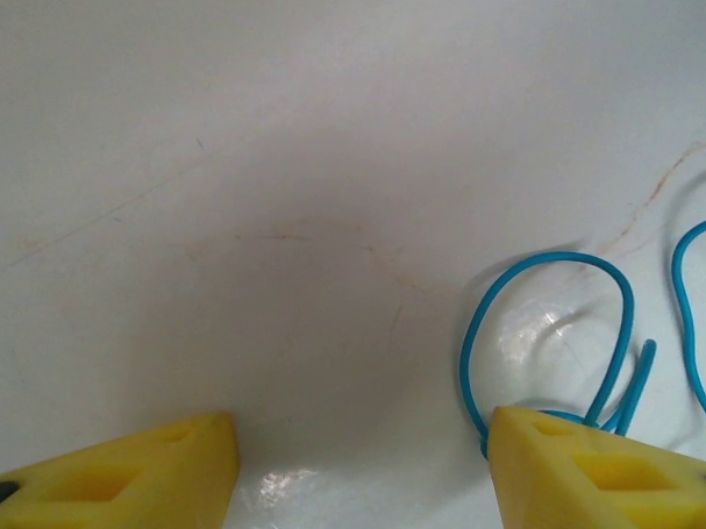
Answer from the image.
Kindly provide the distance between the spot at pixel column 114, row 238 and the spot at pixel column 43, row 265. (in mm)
approximately 14 mm
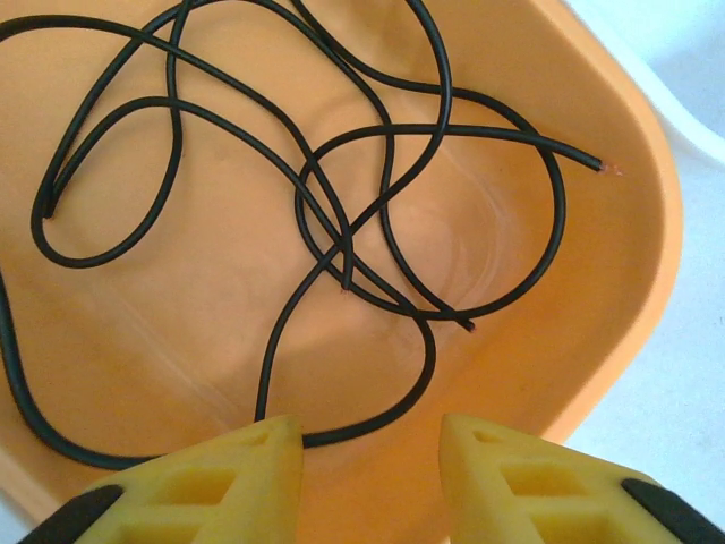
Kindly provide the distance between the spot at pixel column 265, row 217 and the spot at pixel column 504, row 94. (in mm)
approximately 89 mm
